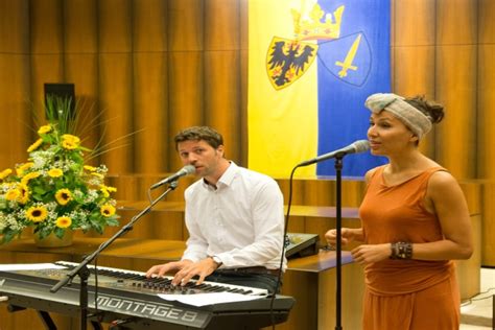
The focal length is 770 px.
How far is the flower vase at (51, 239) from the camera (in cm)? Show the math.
Edge pixels: (35, 244), (73, 236)
True size across the line of sight: about 19.4 cm
Size in pixels = sqrt((73 - 35)^2 + (244 - 236)^2) = 39 px
Depth = focal length * true size / size in pixels = 770 * 19.4 / 39 = 383.0 cm
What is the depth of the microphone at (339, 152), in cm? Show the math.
Edge pixels: (297, 165), (369, 147)
True size across the line of sight: about 20.7 cm
Size in pixels = sqrt((369 - 297)^2 + (165 - 147)^2) = 74 px
Depth = focal length * true size / size in pixels = 770 * 20.7 / 74 = 215.4 cm
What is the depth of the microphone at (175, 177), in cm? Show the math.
Edge pixels: (150, 186), (194, 167)
True size across the line of sight: about 14.8 cm
Size in pixels = sqrt((194 - 150)^2 + (186 - 167)^2) = 48 px
Depth = focal length * true size / size in pixels = 770 * 14.8 / 48 = 237.4 cm
